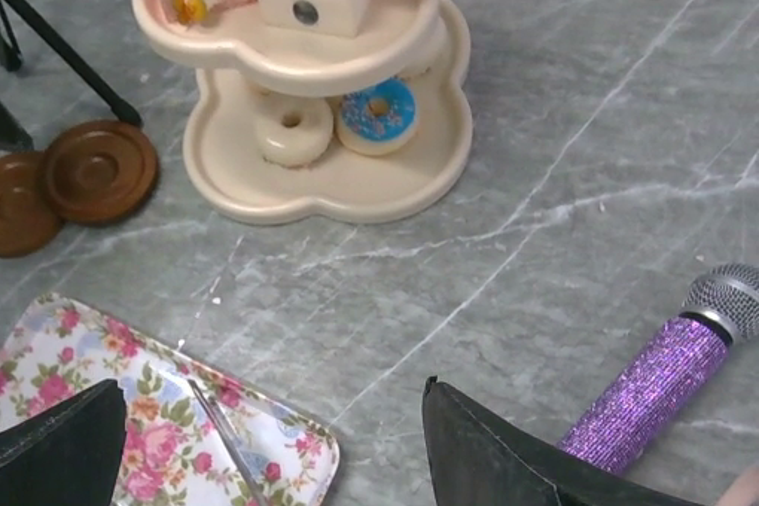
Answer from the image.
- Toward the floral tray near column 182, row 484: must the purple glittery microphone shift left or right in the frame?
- Left.
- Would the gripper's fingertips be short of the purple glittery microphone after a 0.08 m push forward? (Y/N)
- Y.
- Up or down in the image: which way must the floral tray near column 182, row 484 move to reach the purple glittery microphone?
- Up.
